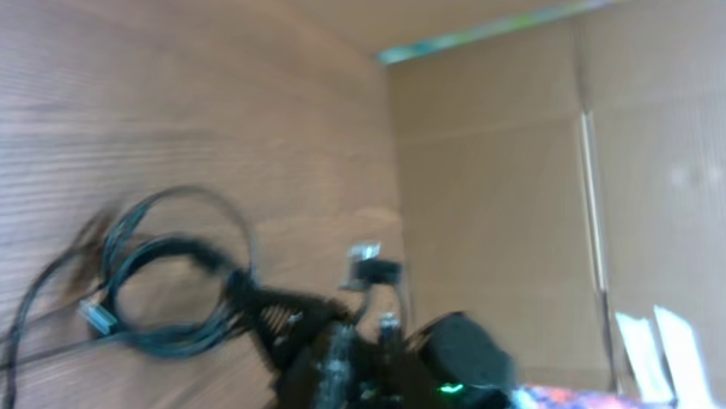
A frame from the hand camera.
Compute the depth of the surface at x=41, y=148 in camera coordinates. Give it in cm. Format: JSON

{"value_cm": 32.2}

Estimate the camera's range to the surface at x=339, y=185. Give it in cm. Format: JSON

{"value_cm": 74.8}

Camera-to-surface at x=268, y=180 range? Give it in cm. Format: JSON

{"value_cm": 57.0}

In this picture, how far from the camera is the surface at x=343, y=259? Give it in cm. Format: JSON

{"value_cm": 73.4}

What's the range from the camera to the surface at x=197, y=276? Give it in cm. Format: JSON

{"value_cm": 44.5}

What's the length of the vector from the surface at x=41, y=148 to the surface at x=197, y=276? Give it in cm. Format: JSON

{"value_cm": 19.4}

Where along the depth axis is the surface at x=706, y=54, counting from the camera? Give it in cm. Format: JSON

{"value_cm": 71.7}

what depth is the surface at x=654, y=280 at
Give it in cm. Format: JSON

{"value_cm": 77.1}

